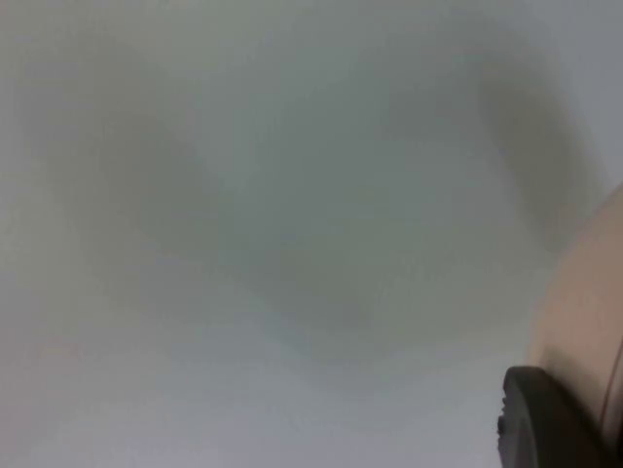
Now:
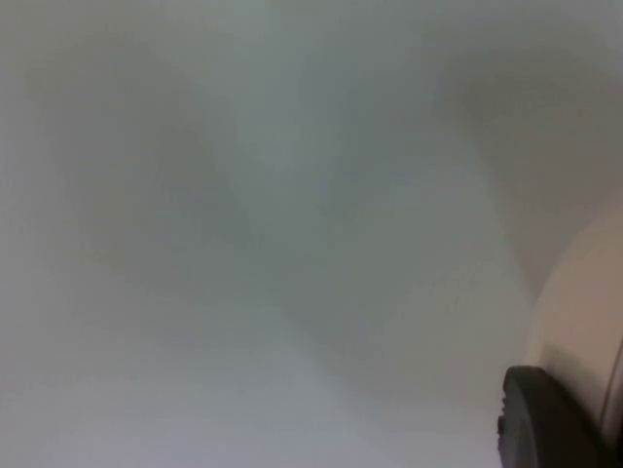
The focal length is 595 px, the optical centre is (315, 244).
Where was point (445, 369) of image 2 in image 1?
[427, 328]
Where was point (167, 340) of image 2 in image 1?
[200, 300]
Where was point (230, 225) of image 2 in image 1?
[253, 206]
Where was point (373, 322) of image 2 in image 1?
[368, 288]
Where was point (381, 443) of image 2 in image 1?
[374, 390]
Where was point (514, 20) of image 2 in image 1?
[486, 45]
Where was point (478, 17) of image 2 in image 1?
[456, 41]
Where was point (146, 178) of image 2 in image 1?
[186, 167]
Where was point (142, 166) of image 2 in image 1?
[183, 156]
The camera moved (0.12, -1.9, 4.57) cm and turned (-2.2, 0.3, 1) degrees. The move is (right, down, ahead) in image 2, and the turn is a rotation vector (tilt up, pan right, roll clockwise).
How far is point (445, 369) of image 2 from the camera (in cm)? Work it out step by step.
Match in image 1: (427, 328)
Lens distortion: small
Without the rotation = (427, 328) rotated by (2.2, -0.3, -1) degrees = (425, 303)
Shift in y = 303 - 369 = -66 px
Pixels from centre = 303 - 244 = 59 px
Depth = (focal length * move down - pixels from centre * move ahead) / shift = (595 * (-1.9) - 59 * 4.57) / (-66) = (-1130.5 - 269.63) / (-66) = -1400.13 / (-66) = 21.2 cm
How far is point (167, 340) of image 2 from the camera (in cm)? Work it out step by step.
Match in image 1: (200, 300)
Lens distortion: small
Without the rotation = (200, 300) rotated by (2.2, -0.3, -1) degrees = (198, 279)
Shift in y = 279 - 340 = -61 px
Pixels from centre = 279 - 244 = 35 px
Depth = (focal length * move down - pixels from centre * move ahead) / shift = (595 * (-1.9) - 35 * 4.57) / (-61) = (-1130.5 - 159.95) / (-61) = -1290.45 / (-61) = 21.2 cm
